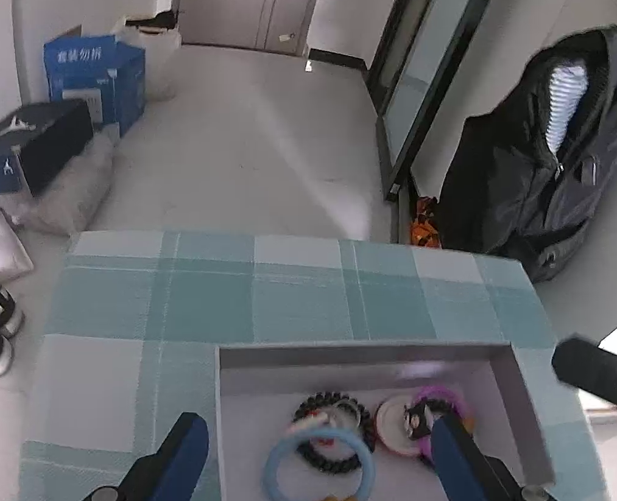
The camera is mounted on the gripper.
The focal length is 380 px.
How far is the table near (123, 308) from me, looking through this camera? Round it. Answer in a sentence.

The table near (123, 308) has a depth from the camera of 9 inches.

How far is the black backpack near (555, 168) from me, looking through this camera? Round it. Answer in a sentence.

The black backpack near (555, 168) has a depth from the camera of 16 inches.

How far is the surface at (236, 212) from me, looking through this camera? Round it. Answer in a sentence.

The surface at (236, 212) has a depth from the camera of 39 inches.

How far is the grey box near (232, 399) from me, looking through this camera? Round it. Answer in a sentence.

The grey box near (232, 399) has a depth from the camera of 8 inches.

How far is the surface at (54, 87) from me, looking through this camera? Round it. Answer in a sentence.

The surface at (54, 87) has a depth from the camera of 38 inches.

How far is the surface at (112, 94) from me, looking through this camera? Round it. Answer in a sentence.

The surface at (112, 94) has a depth from the camera of 40 inches.

Of the two, the surface at (338, 383) and the surface at (614, 433), which is closest to the camera? Answer in a sentence.

Between the surface at (338, 383) and the surface at (614, 433), the one closer to the camera is the surface at (338, 383).

